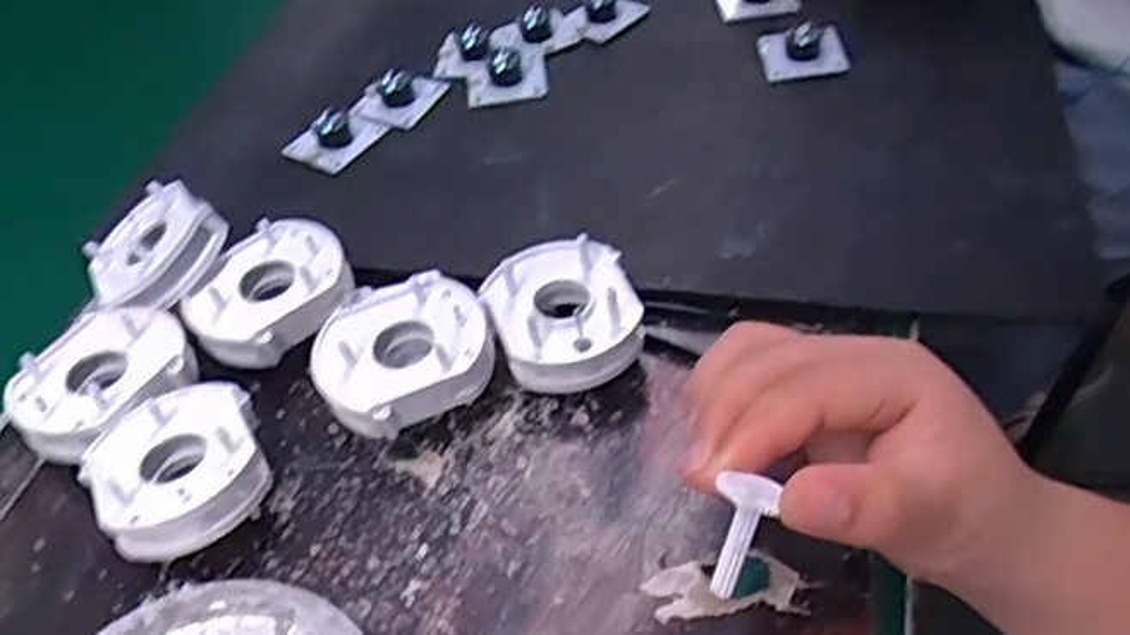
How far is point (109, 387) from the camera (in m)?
0.392
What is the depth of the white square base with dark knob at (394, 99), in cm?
56.1
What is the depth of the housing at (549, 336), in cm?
41.2
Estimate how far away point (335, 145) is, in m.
0.528
